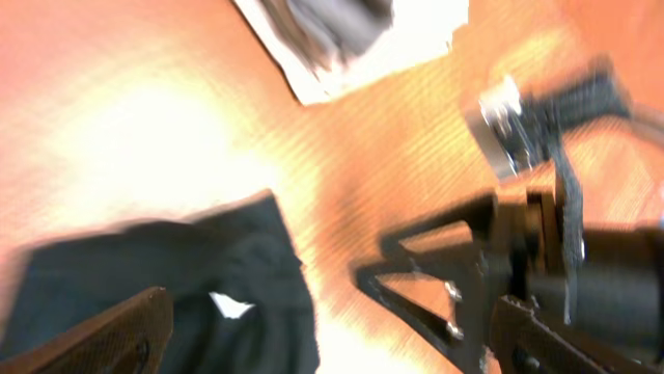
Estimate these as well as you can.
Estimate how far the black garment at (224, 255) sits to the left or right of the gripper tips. left: 3.7 inches
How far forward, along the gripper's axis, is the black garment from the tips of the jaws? 6.6 inches
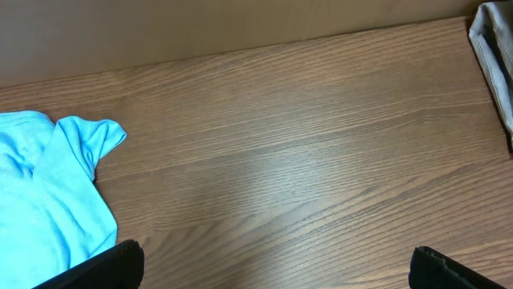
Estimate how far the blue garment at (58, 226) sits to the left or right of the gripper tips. left: 11.2 inches
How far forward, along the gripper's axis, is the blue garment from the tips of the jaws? 8.3 inches
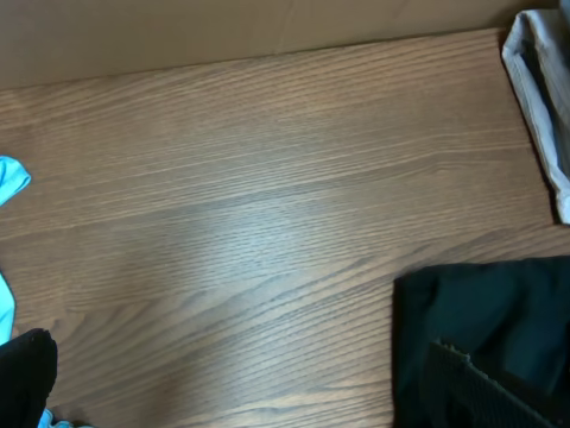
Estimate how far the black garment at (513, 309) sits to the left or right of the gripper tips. right: 11.6 inches
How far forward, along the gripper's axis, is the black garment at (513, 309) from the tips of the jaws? 10.1 inches
